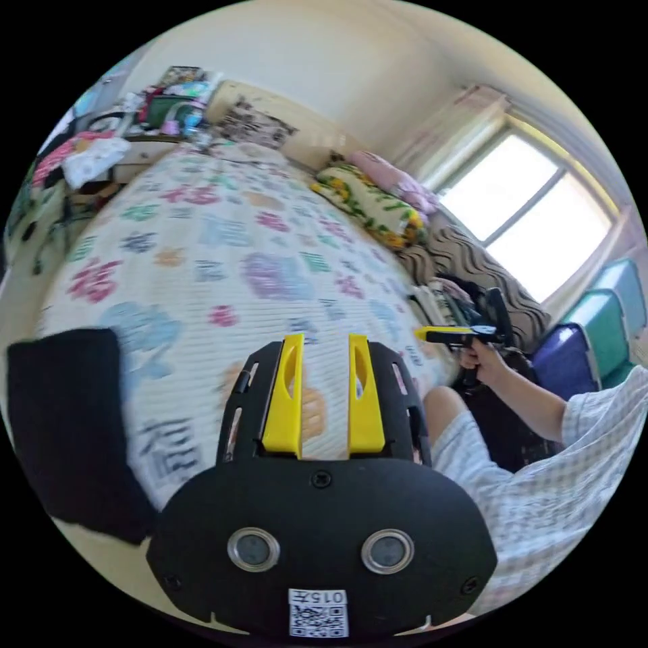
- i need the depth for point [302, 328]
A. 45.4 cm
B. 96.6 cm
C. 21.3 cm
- A
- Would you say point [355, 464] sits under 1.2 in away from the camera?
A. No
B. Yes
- A
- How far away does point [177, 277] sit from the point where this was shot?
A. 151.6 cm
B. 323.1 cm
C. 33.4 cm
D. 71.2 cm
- C
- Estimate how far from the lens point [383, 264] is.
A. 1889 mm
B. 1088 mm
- B
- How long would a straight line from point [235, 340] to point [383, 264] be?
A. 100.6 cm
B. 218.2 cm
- A
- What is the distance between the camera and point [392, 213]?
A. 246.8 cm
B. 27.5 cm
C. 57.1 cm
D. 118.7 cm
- D
